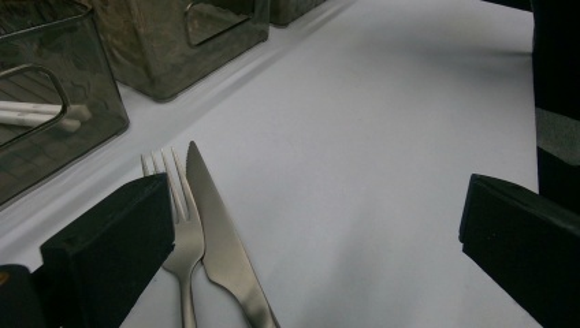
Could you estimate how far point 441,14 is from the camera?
0.410 m

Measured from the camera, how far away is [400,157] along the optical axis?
20.8cm

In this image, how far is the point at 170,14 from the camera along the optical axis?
7.61 inches

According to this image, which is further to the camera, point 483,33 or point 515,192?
point 483,33

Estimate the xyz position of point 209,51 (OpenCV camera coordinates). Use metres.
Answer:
(-0.064, -0.092, 0.241)

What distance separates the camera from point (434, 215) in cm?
17.7

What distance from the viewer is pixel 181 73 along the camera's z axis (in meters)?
0.225

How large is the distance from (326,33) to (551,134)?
1457 mm

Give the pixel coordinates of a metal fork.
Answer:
[178, 226]

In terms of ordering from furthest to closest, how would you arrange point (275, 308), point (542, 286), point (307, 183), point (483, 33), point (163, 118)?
point (483, 33) → point (163, 118) → point (307, 183) → point (275, 308) → point (542, 286)

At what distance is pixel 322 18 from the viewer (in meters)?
0.363

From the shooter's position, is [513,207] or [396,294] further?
[396,294]

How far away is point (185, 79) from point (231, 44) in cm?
5.9

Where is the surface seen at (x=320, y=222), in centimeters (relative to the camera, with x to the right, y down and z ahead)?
(1.8, 3.3, 16.7)

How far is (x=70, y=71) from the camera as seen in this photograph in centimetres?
15.5

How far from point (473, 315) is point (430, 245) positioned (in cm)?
3.7

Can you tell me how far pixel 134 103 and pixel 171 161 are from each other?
71 millimetres

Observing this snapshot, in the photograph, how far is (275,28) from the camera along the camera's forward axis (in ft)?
1.092
